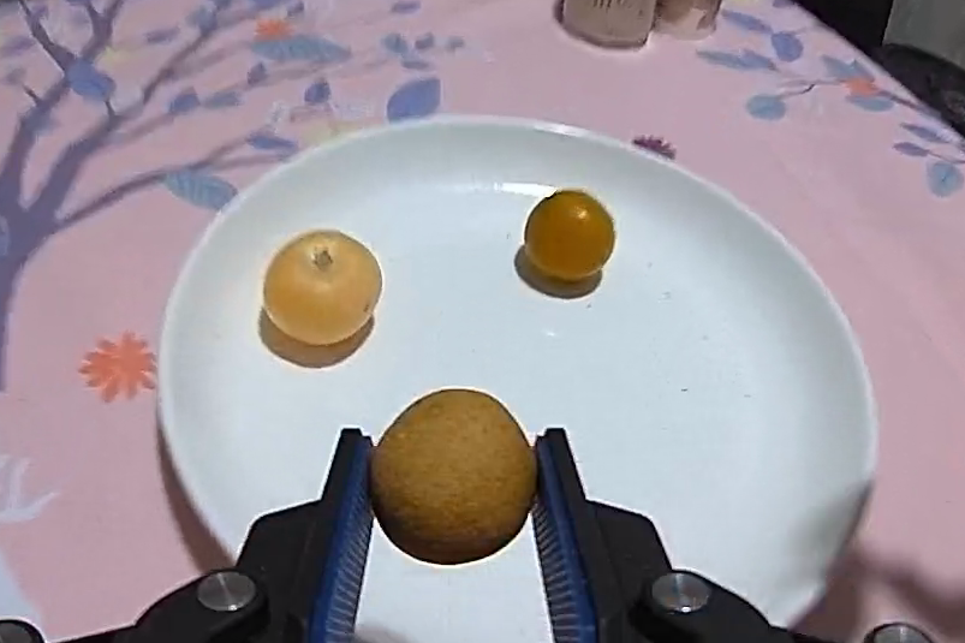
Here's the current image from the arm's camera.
I'm about to grab the pale tan fruit @ (457, 458). How wide is it, in cm? Just the number. 2.6
What depth would a depth sensor at the camera report for the white plate @ (710, 399), in cm? Just the number. 27.4
